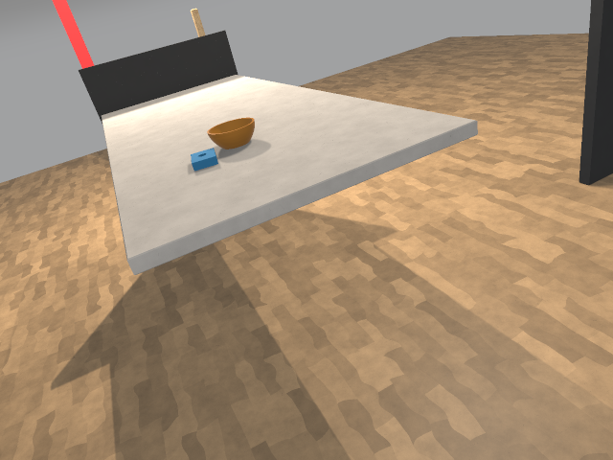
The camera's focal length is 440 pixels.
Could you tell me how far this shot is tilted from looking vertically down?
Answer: 62 degrees
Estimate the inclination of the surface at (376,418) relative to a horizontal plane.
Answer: 0 degrees
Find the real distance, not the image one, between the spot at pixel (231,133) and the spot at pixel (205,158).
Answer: 4 inches
